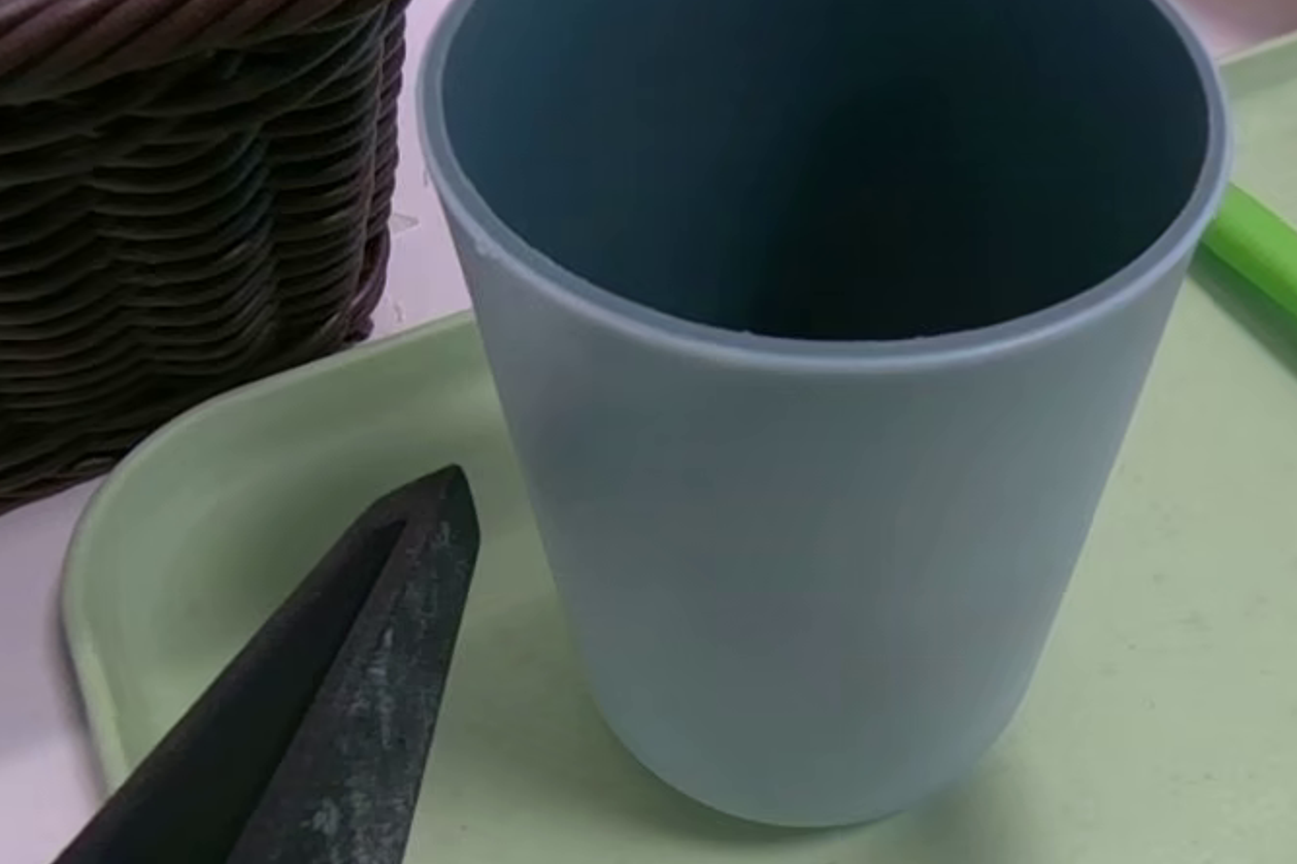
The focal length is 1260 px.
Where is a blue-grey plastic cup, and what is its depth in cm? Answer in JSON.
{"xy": [828, 115], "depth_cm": 14.6}
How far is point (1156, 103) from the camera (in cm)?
11.8
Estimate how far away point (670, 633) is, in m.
0.13
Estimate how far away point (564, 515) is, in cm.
12.7
